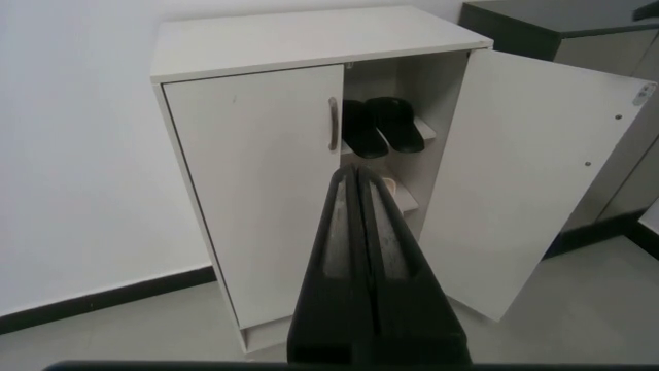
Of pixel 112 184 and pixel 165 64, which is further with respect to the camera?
pixel 112 184

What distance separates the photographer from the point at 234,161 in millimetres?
442

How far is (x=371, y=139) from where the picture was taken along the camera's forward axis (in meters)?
0.591

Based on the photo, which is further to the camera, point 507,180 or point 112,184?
point 112,184

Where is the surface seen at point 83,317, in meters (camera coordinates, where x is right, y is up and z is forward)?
(-0.607, -0.323, 0.841)

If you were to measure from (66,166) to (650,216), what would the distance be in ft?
5.330

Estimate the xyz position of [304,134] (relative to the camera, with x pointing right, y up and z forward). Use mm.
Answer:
(-30, 73, 454)

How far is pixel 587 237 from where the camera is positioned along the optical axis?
106.3 cm

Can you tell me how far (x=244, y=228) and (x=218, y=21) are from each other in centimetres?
32.8

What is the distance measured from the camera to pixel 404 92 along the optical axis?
27.63 inches

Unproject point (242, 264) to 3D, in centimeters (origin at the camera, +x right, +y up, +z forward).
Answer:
(-14.3, -12.8, 57.4)

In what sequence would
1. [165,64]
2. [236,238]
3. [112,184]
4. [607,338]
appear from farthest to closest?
[607,338]
[112,184]
[236,238]
[165,64]

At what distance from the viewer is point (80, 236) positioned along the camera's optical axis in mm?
724

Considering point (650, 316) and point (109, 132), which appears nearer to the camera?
point (109, 132)

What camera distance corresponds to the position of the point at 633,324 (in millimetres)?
891

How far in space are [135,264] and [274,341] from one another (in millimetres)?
384

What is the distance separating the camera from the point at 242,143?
0.431 metres

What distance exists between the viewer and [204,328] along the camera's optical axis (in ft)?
2.735

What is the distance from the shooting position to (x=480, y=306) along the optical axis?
73.3cm

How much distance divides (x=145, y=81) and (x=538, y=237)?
717 mm

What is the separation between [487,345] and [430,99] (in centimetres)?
63.1

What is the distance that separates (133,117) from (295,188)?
0.339 m

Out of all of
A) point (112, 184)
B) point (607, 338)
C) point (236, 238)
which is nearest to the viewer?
point (236, 238)
